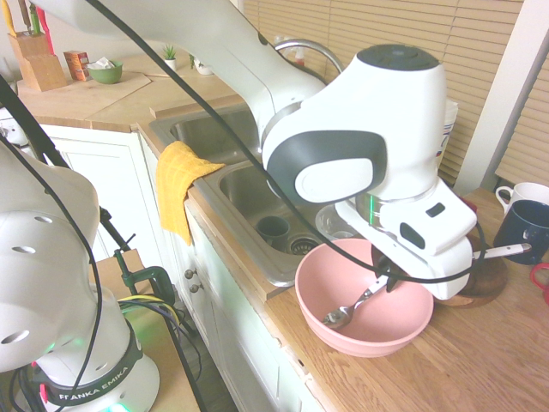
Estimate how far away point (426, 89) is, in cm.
26.9
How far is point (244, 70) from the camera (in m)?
0.34
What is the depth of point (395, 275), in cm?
45.3
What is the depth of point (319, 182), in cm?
29.5
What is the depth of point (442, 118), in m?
0.29
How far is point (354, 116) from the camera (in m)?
0.28
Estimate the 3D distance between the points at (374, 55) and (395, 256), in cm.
24.1
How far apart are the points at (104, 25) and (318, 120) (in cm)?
16.8
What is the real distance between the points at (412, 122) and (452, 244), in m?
0.13
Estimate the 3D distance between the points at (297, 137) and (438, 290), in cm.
23.0
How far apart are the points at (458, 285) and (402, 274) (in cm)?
10.9
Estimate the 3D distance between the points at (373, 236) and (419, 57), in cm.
23.4
